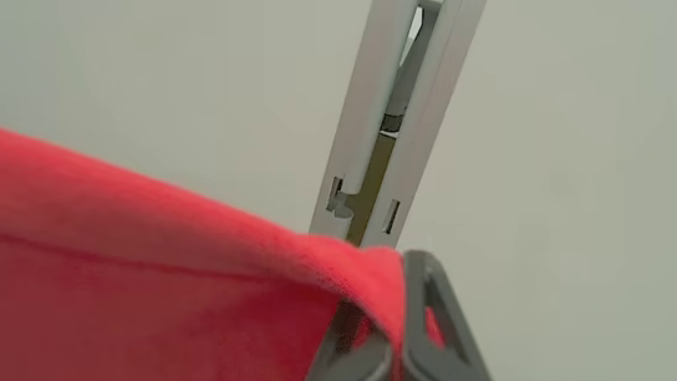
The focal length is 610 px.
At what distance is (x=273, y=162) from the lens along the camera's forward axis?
0.576m

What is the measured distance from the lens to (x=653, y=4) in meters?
0.473

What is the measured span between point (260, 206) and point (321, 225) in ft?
0.199

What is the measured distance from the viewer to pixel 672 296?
531mm

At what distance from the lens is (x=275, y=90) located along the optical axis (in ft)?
1.827

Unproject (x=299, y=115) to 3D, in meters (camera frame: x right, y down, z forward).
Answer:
(-0.034, -0.066, 0.560)

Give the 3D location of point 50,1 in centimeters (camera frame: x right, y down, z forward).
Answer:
(-25.6, -16.8, 57.1)

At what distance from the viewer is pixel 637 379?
22.00 inches

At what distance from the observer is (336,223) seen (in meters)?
0.580

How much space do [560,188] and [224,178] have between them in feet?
1.003

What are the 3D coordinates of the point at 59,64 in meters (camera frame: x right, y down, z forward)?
(-0.256, -0.115, 0.587)

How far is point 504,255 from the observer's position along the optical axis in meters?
0.552

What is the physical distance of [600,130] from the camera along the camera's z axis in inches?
19.92

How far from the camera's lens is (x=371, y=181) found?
22.17 inches
